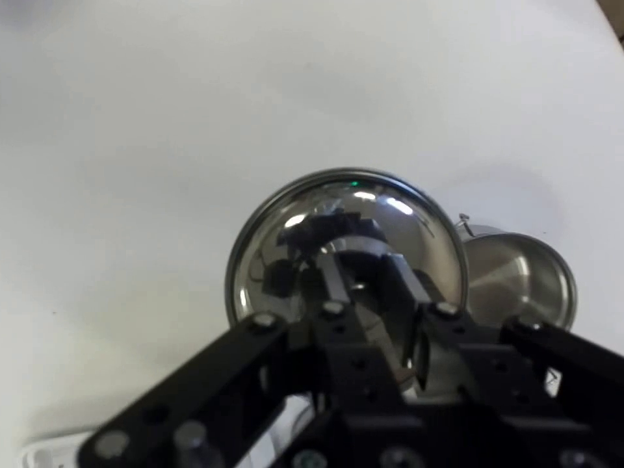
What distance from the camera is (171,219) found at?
0.291 metres

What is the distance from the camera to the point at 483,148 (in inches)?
11.71

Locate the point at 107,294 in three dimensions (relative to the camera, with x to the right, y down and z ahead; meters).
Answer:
(-0.134, 0.039, 0.302)

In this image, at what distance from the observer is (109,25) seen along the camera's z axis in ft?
0.833

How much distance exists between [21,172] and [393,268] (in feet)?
0.773

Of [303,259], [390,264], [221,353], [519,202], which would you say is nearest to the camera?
[221,353]

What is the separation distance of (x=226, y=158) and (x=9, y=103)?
5.02 inches

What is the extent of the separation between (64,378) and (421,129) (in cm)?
28.8

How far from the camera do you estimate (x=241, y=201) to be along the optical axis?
0.292 meters

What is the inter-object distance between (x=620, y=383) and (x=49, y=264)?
297 millimetres

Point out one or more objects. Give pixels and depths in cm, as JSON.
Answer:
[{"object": "round silver lid", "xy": [275, 243], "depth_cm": 18.8}]

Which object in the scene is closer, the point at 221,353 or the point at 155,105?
the point at 221,353

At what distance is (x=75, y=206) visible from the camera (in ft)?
0.927

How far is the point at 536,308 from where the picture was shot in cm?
30.1

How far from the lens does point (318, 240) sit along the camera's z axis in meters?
0.186

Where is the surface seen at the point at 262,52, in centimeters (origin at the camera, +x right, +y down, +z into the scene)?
(-2.8, -10.2, 26.7)

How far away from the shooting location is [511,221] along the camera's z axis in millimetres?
314

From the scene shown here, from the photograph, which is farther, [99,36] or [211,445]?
[99,36]
